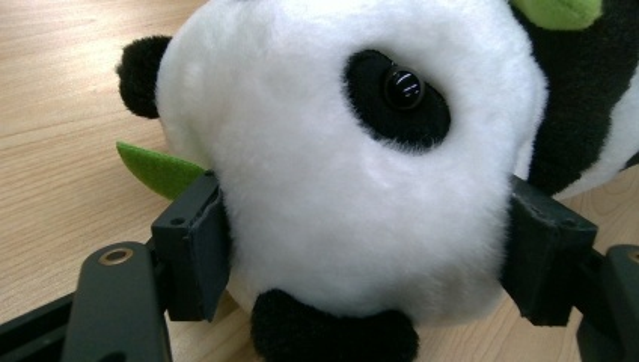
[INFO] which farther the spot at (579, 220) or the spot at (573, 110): the spot at (573, 110)
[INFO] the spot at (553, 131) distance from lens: 3.9 inches
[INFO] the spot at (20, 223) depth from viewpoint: 4.8 inches
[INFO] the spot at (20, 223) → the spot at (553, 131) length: 7.4 inches
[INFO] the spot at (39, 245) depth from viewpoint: 4.7 inches
